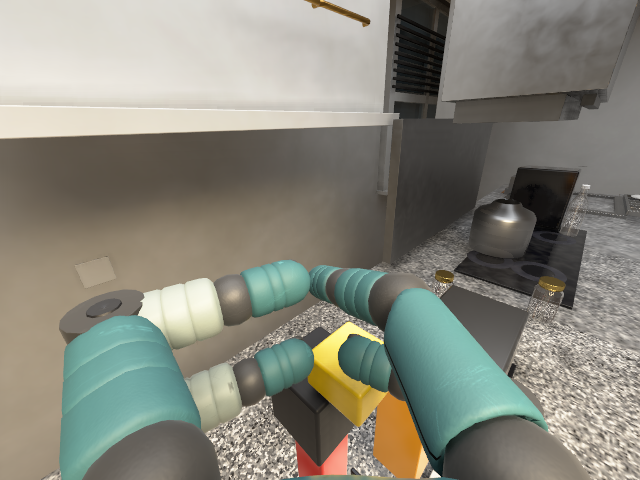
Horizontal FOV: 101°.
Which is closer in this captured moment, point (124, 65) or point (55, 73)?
point (55, 73)

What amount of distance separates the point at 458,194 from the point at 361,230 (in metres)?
0.840

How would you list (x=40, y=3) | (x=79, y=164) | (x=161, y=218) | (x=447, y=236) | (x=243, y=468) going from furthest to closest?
(x=447, y=236) → (x=161, y=218) → (x=79, y=164) → (x=243, y=468) → (x=40, y=3)

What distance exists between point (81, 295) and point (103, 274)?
0.099 m

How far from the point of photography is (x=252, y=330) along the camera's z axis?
1.638 m

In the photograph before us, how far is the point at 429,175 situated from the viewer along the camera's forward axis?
46.54 inches

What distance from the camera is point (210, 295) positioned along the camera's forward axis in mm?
75

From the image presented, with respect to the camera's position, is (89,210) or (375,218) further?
(375,218)

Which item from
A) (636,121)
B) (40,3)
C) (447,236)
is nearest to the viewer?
(40,3)

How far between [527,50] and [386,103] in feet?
4.322

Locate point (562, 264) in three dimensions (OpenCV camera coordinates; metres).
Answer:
(1.019, 0.103, 1.111)

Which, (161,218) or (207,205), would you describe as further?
(207,205)

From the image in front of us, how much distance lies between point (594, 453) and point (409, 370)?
76.1 centimetres

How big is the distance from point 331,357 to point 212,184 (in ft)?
4.071

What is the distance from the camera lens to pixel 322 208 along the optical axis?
180.0 cm

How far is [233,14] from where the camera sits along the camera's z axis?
559 mm

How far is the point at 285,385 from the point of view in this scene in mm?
99

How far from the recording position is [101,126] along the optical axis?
407 mm

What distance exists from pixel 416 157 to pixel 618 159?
2514 millimetres

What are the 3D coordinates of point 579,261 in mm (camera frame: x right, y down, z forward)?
(1110, 92, 1130)

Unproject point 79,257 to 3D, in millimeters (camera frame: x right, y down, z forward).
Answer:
(-866, 63, 952)

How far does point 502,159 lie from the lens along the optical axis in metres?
2.836

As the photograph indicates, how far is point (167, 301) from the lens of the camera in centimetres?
7.1
